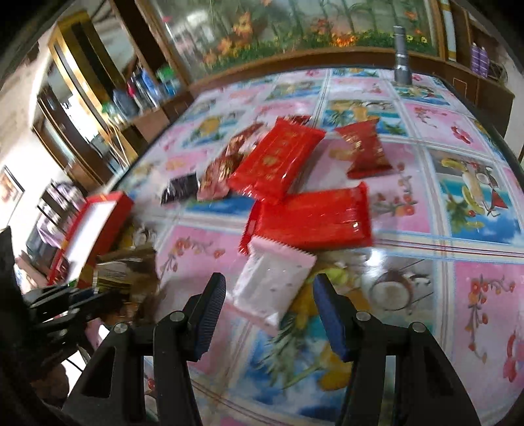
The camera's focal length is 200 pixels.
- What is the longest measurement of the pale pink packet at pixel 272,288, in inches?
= 2.4
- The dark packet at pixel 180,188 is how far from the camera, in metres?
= 0.250
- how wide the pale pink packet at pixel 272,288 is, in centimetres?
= 4.3
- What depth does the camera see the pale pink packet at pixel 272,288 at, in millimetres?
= 135
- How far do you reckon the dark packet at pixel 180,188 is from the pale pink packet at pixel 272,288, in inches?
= 7.5
